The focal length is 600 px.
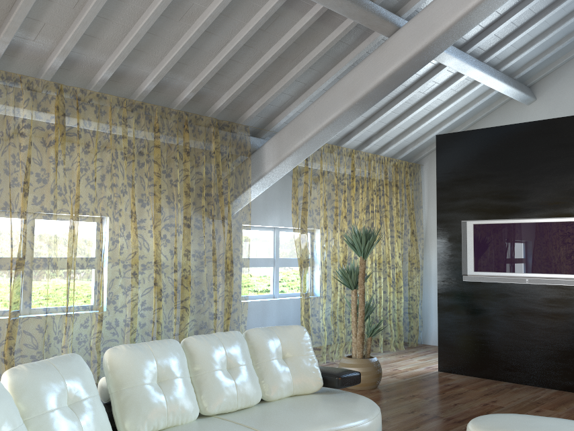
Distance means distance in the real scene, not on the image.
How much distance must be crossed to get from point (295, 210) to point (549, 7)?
9.85 meters

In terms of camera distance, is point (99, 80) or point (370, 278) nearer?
point (99, 80)

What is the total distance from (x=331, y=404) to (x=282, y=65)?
3.32 metres

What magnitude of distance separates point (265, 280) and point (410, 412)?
127 inches

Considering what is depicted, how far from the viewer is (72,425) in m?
2.47

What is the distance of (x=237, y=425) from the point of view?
301 cm

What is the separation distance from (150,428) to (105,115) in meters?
8.03

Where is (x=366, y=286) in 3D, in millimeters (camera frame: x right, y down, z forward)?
(1888, 1690, 14214)

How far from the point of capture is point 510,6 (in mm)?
5988

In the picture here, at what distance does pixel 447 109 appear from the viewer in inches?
302

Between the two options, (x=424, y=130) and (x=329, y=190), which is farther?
(x=329, y=190)

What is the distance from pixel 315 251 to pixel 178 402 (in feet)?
33.1

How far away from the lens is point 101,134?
400 inches

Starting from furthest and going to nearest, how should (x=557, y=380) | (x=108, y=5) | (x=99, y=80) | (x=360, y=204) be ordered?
(x=360, y=204) > (x=557, y=380) > (x=99, y=80) > (x=108, y=5)

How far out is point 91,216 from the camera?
31.7ft

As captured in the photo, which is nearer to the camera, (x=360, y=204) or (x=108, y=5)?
(x=108, y=5)

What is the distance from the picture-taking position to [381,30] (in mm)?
5186

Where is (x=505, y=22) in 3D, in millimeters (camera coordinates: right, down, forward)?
(2227, -1971, 6107)

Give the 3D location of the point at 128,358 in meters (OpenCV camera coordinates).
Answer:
(-0.77, 0.69, 2.88)

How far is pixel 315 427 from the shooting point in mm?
3076

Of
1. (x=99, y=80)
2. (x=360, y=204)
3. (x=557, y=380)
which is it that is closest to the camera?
(x=99, y=80)

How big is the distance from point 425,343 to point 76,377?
6654 mm

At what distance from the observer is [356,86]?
5496 millimetres
